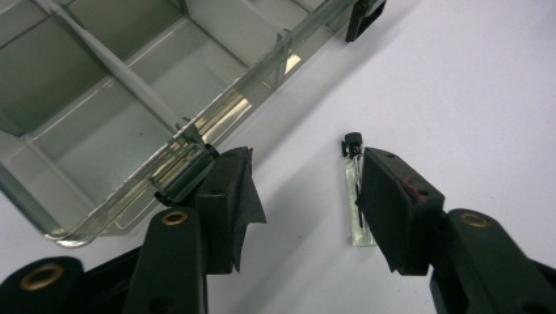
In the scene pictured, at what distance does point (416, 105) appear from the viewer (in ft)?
0.49

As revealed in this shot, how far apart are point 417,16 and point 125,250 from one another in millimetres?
194

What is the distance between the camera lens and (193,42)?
0.475 feet

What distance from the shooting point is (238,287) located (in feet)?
0.39

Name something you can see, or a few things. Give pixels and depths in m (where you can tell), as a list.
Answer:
- box [133,110]: 0.133 m
- vial [357,192]

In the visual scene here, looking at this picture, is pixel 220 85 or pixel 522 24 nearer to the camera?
pixel 220 85

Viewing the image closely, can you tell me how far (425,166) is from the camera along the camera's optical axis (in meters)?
0.14

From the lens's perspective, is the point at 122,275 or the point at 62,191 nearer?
the point at 122,275

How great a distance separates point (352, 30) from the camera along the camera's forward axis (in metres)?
0.14

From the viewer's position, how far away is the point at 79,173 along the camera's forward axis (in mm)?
123

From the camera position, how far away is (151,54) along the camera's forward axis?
14.1 centimetres

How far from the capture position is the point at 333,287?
121mm

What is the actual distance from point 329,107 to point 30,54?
12.2cm

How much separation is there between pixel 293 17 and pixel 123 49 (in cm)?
8.7

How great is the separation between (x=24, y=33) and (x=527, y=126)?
0.23 meters

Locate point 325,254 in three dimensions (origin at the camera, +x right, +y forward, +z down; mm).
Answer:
(21, 125, 43)

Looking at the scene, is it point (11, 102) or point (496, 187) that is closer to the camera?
point (11, 102)

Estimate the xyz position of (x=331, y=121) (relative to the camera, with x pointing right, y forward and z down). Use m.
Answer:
(0.026, 0.141, -0.018)
